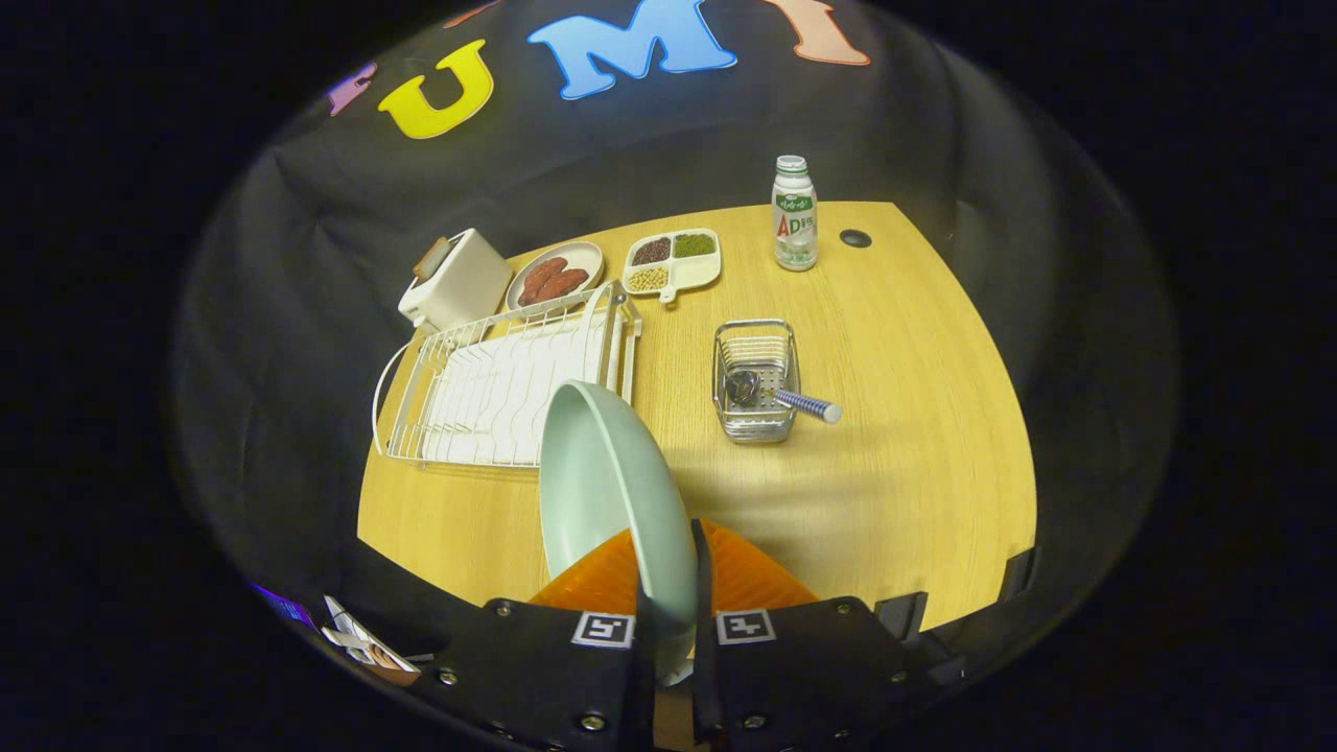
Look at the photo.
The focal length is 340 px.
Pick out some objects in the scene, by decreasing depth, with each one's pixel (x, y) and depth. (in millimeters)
white divided plate: [588, 257], 560 mm
brown sausage: [562, 283], 529 mm
white toaster: [471, 280], 496 mm
white divided plate: [695, 272], 475 mm
white dish rack: [479, 392], 468 mm
blue handled spoon: [742, 386], 354 mm
metal wire basket: [767, 347], 341 mm
white plastic bottle: [794, 196], 323 mm

